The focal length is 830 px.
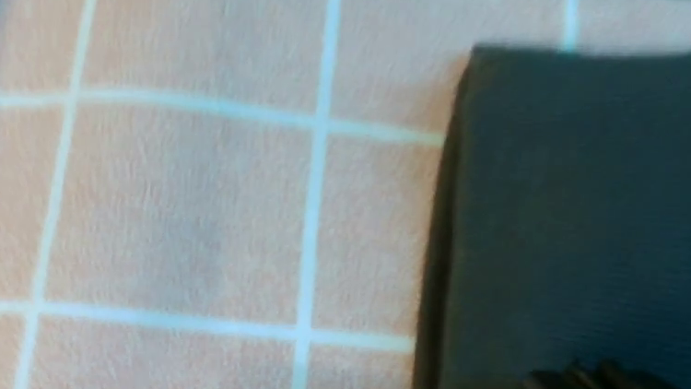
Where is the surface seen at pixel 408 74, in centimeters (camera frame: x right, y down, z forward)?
(1.2, -2.3, 16.2)

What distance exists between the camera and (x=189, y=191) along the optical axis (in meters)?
0.151

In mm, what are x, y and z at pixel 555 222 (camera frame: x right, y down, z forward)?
(35, 5, 145)

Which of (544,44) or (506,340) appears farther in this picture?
(544,44)

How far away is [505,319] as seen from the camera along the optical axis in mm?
140

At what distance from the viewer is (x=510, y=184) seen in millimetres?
148

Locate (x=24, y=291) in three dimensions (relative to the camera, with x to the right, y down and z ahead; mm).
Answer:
(-56, 17, 142)

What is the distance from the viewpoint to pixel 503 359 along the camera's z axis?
0.138 m

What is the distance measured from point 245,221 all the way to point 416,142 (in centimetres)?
3.6

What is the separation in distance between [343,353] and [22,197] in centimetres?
6.4

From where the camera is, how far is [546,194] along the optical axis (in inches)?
5.79

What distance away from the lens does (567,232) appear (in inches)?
5.70

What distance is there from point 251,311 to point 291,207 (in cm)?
2.0

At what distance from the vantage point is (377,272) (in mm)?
151

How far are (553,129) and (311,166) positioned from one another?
43mm

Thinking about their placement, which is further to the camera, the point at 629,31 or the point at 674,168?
the point at 629,31

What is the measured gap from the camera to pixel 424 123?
0.160 metres

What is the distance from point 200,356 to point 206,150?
0.038m

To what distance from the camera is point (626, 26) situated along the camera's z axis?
0.560 feet

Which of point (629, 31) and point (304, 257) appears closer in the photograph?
point (304, 257)

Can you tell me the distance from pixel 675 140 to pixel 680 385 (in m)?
0.042
